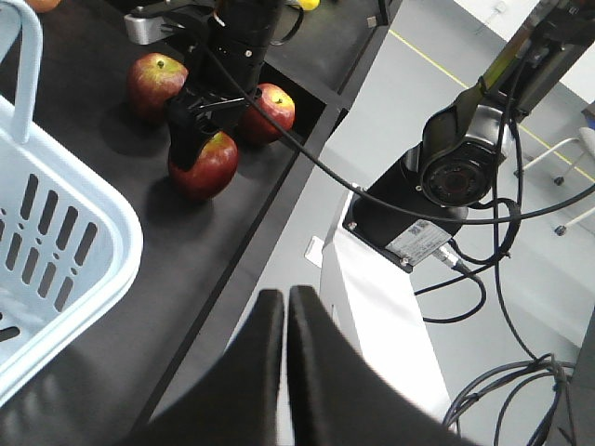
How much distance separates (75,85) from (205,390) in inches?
22.43

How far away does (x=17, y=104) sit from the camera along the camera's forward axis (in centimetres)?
27.3

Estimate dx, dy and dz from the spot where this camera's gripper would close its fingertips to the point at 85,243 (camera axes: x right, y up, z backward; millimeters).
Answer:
(-138, 4, -193)

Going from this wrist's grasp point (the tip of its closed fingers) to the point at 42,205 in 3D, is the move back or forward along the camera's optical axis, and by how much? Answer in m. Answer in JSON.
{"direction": "forward", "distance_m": 0.189}

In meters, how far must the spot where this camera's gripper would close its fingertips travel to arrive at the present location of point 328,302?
0.354

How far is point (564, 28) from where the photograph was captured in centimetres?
34.9

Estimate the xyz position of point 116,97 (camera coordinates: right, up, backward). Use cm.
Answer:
(-21.3, 13.5, -57.5)

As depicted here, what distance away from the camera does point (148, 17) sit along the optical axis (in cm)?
41.2

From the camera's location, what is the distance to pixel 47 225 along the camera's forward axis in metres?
0.323

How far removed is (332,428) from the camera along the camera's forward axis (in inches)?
2.40

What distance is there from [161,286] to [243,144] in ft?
0.856

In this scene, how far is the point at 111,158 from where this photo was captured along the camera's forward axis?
0.510 metres

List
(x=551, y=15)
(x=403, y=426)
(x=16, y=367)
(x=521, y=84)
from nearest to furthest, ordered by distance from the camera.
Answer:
(x=403, y=426)
(x=16, y=367)
(x=551, y=15)
(x=521, y=84)

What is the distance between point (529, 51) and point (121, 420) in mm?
425

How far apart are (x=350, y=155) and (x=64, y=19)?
1663mm

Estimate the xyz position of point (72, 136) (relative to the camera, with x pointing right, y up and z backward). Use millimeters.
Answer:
(-234, 75, -505)

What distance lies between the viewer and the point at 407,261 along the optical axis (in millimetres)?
497

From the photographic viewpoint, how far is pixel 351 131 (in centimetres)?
231.7

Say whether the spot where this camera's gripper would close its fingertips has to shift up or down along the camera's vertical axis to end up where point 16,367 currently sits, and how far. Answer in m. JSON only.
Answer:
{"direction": "down", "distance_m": 0.043}

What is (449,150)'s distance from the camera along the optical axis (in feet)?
1.319

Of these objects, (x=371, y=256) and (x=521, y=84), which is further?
(x=371, y=256)

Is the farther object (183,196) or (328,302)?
(183,196)

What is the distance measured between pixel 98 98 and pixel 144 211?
6.84 inches

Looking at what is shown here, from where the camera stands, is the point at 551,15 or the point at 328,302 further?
the point at 328,302

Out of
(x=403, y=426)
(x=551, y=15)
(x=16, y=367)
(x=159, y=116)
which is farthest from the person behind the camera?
(x=159, y=116)

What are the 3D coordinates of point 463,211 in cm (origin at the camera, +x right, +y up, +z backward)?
(16.8, -0.6, -44.1)

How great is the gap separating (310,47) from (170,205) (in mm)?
555
